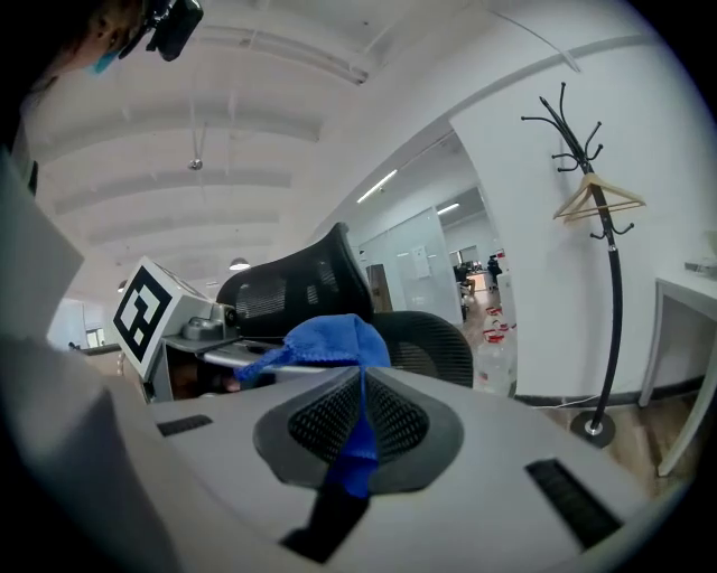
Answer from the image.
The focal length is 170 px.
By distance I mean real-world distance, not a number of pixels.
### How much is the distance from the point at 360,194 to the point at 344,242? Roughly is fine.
7 ft

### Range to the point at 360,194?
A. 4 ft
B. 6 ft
B. 6 ft

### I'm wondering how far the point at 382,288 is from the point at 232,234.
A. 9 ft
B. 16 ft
B. 16 ft

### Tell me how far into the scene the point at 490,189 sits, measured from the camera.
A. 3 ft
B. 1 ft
A. 3 ft

